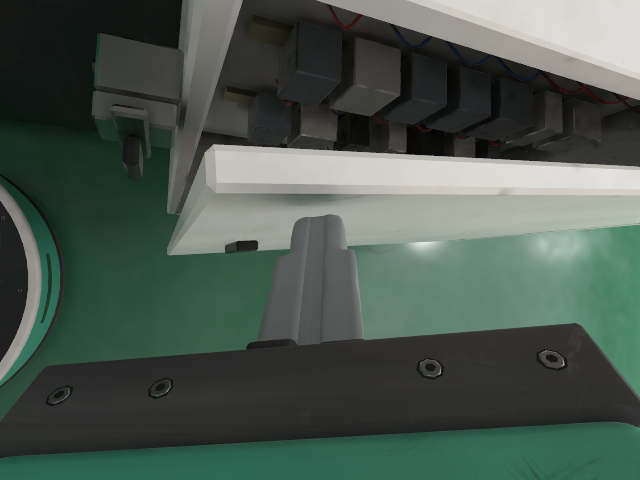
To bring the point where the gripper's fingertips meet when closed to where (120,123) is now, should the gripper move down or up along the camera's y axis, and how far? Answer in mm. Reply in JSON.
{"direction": "up", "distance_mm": 71}

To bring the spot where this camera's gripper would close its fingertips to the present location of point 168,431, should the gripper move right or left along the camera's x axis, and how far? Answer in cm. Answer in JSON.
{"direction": "left", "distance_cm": 2.6}

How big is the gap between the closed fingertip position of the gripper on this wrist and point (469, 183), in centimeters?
7.1

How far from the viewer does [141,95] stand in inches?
10.52

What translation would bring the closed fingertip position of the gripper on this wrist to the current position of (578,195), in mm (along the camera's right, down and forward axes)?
(137, -22, 42)

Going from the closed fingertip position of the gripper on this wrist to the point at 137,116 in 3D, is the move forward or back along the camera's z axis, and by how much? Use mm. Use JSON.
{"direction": "forward", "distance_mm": 68}

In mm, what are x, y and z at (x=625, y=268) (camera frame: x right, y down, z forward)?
(1418, 132, 1802)

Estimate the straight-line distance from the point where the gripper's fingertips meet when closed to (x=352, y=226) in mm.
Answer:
167

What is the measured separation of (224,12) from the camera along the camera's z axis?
177 millimetres

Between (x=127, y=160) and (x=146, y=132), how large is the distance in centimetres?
2.3

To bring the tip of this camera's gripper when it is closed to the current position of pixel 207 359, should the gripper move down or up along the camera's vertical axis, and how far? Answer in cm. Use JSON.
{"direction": "down", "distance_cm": 2.6}

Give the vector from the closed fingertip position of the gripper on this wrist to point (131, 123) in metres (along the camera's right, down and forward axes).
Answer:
(-0.118, -0.071, 0.077)

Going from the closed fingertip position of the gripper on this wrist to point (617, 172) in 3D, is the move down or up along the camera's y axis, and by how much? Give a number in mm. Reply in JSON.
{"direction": "up", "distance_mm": 36}

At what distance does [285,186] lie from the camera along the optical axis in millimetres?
141

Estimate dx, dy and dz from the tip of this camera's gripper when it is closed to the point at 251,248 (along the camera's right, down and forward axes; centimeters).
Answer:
(-7.9, 1.1, 28.0)

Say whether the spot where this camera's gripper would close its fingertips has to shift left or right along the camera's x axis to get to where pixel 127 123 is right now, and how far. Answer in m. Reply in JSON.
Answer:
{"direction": "left", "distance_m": 0.120}

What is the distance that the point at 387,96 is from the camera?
1.697ft

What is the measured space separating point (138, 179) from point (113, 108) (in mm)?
83

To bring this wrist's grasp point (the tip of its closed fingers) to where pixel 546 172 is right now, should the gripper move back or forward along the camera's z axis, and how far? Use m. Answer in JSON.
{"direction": "forward", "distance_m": 0.028}

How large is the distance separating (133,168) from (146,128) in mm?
30
